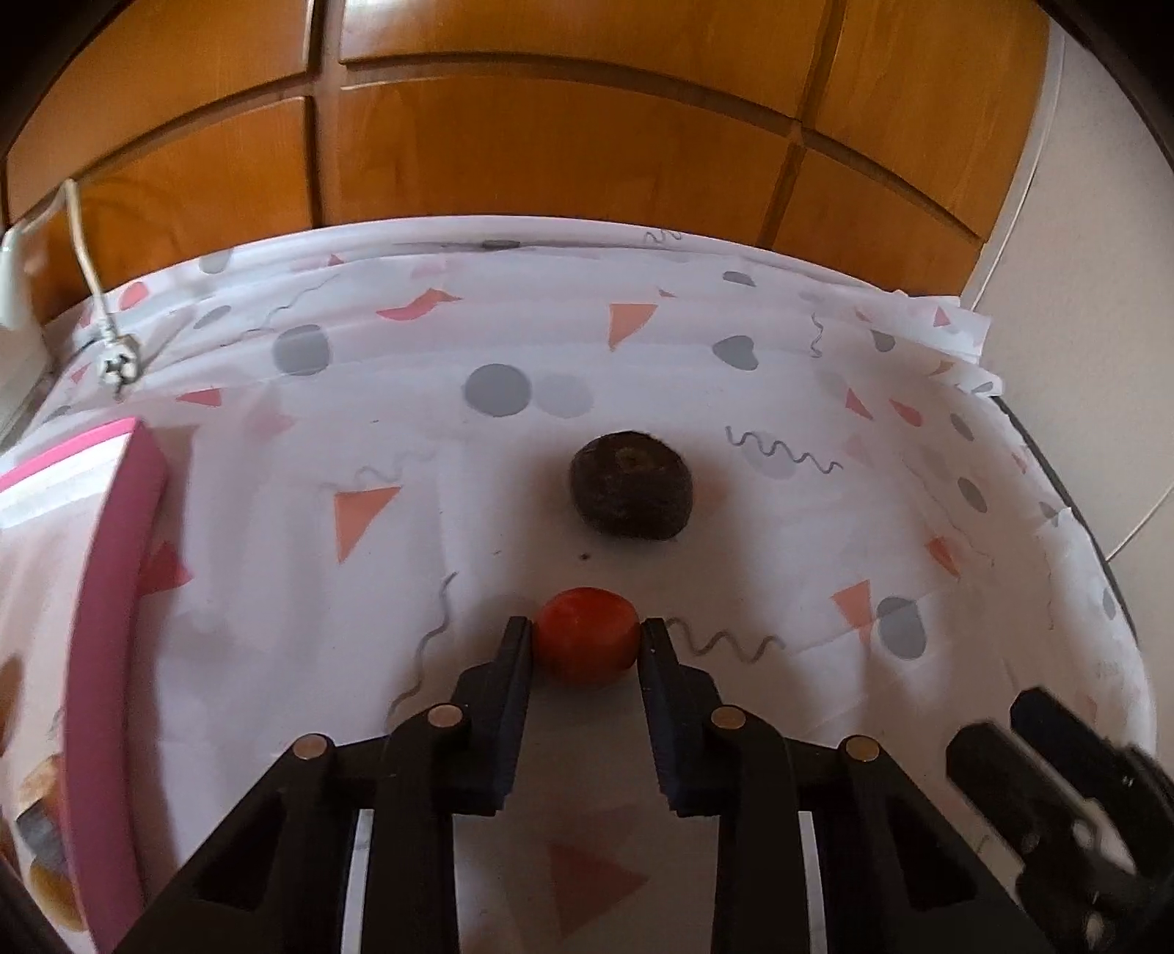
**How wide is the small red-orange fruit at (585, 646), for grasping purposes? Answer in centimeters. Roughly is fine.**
The real-world width of the small red-orange fruit at (585, 646) is close to 3 cm.

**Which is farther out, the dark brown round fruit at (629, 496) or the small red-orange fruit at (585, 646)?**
Given the dark brown round fruit at (629, 496) and the small red-orange fruit at (585, 646), the farther one from the lens is the dark brown round fruit.

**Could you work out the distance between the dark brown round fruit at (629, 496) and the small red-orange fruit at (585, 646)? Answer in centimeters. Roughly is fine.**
The 3D distance between the dark brown round fruit at (629, 496) and the small red-orange fruit at (585, 646) comes to 6 cm.

